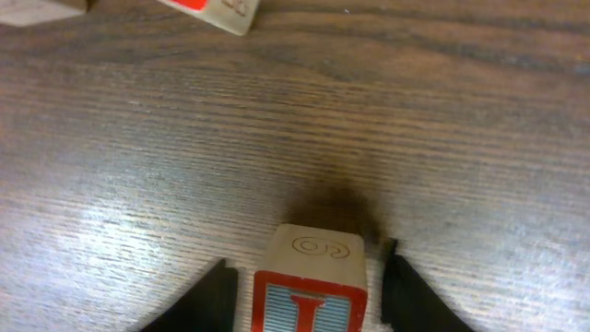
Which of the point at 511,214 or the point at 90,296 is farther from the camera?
the point at 90,296

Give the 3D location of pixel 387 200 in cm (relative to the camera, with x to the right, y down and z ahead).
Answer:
(3.2, 1.2, 9.9)

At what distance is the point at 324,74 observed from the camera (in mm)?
93

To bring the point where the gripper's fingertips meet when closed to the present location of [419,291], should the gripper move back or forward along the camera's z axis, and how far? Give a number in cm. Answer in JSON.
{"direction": "back", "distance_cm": 2.8}

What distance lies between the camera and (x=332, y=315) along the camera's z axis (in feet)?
0.249

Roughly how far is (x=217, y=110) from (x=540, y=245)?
0.114 m

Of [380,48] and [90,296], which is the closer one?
[380,48]

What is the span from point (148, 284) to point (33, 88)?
88 mm

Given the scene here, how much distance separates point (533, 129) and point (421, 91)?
0.111 ft

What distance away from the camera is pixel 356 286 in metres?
0.074

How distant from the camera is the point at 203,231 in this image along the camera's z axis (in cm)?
11.4

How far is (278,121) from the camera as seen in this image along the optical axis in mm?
99

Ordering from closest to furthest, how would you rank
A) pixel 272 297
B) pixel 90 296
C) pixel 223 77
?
1. pixel 272 297
2. pixel 223 77
3. pixel 90 296

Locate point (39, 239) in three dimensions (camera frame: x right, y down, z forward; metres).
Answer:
(-0.110, 0.032, 0.129)

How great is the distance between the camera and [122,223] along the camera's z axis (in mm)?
119

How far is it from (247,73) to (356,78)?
0.035m

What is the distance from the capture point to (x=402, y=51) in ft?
0.287

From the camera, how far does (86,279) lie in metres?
0.130

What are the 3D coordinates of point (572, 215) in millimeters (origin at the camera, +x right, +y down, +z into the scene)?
(85, 15, 90)

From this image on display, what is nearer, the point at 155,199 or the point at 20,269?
the point at 155,199

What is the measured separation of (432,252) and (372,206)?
0.084 feet

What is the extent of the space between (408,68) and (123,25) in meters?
0.094

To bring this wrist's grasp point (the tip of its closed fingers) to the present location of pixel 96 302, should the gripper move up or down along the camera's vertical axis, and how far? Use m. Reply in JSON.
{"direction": "down", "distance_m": 0.026}

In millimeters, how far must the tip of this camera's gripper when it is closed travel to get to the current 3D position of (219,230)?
34

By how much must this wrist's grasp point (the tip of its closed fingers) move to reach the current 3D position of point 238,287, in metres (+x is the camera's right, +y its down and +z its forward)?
(-0.017, 0.004, 0.001)

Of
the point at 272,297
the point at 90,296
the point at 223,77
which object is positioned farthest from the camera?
the point at 90,296

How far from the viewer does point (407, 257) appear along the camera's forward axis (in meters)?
0.103
